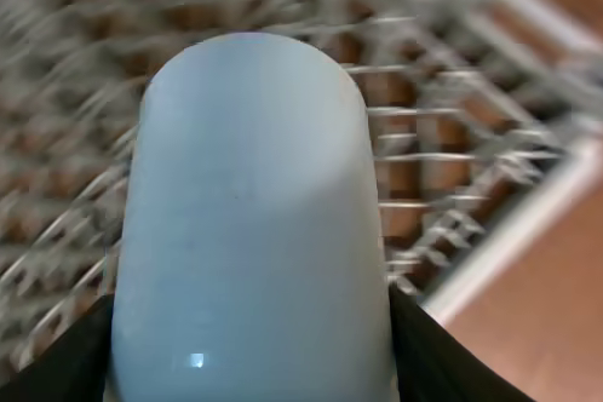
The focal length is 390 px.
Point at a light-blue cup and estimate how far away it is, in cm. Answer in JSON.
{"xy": [252, 322], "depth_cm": 6.9}
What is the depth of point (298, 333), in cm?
6.9
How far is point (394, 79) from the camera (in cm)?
31.9
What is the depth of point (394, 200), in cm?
31.0
